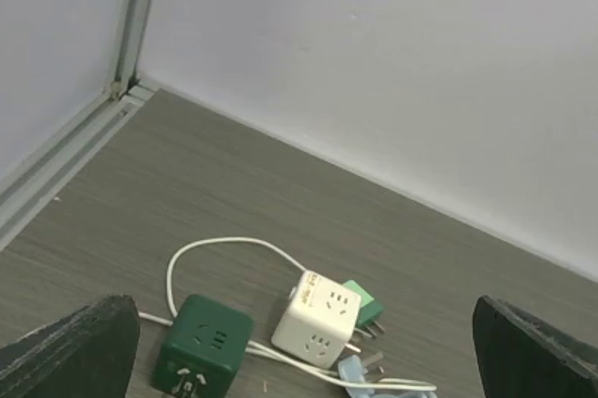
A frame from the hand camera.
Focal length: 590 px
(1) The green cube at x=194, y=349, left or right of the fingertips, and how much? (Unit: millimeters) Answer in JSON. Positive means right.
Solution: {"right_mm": -82}
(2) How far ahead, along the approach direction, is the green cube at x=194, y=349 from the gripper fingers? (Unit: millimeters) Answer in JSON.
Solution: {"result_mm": 122}
